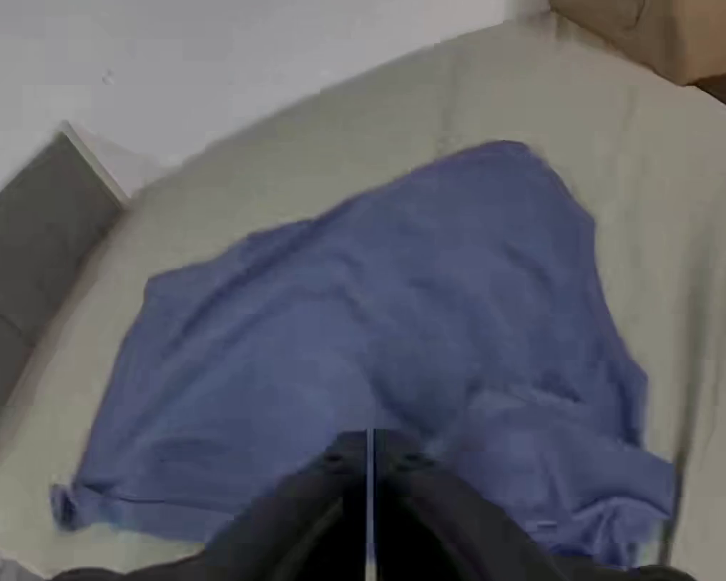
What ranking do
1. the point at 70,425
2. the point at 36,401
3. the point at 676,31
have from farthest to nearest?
1. the point at 36,401
2. the point at 70,425
3. the point at 676,31

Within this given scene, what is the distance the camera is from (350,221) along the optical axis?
0.53 m

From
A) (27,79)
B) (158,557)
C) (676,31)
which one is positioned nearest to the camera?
(158,557)

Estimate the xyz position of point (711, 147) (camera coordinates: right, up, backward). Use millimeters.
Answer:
(403, 159, -335)

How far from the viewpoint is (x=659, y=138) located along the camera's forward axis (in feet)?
1.25

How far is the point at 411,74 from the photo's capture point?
0.84 m

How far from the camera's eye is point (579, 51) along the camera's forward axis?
0.61m

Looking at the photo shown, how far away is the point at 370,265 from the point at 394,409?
7.31 inches

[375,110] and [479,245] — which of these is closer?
[479,245]

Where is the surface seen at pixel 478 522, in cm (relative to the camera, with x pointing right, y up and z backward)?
(2.2, -4.4, -6.7)

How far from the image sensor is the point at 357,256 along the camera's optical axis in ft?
1.56

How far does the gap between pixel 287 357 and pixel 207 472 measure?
14.5 centimetres

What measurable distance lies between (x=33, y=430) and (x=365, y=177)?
781 mm

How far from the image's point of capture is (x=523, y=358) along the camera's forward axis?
299 millimetres

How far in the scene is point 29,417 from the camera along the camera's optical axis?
0.63m

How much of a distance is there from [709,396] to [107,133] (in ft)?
5.21

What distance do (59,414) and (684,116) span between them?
1076mm

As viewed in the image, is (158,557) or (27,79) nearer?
(158,557)

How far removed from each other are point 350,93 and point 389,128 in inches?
12.77

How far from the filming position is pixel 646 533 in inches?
7.00

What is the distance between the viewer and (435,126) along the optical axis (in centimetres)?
61.6

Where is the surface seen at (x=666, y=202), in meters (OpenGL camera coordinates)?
(0.301, 0.084, -0.324)

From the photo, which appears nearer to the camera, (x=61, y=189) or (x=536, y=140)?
(x=536, y=140)
